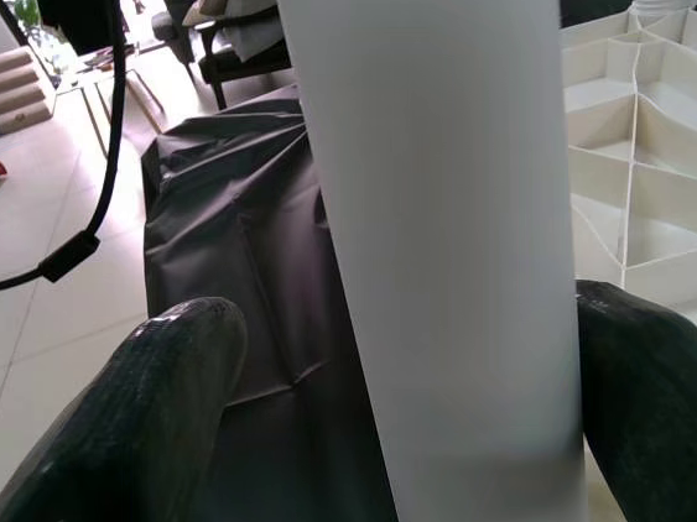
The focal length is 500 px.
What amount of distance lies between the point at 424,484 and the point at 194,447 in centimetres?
3.7

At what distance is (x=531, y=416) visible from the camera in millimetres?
74

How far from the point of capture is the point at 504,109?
0.061 metres

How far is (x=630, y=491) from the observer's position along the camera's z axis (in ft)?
0.232

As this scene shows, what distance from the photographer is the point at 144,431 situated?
60 mm

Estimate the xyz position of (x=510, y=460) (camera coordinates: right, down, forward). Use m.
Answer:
(0.025, 0.030, 0.076)

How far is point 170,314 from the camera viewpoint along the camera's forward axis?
0.083m

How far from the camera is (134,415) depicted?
6.0 cm

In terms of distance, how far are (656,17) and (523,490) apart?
1.874 ft

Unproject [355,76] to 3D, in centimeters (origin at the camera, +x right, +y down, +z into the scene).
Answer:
(0.1, -2.2, 6.1)

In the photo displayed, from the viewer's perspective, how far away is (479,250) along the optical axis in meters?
0.066

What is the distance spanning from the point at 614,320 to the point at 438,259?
29 millimetres

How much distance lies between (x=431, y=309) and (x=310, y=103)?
0.033 m

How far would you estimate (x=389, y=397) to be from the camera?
81mm

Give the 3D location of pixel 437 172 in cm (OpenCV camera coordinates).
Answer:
(1.1, -1.1, 6.3)

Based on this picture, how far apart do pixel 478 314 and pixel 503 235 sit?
0.011 metres

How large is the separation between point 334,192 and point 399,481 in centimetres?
5.2

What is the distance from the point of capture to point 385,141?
0.206ft
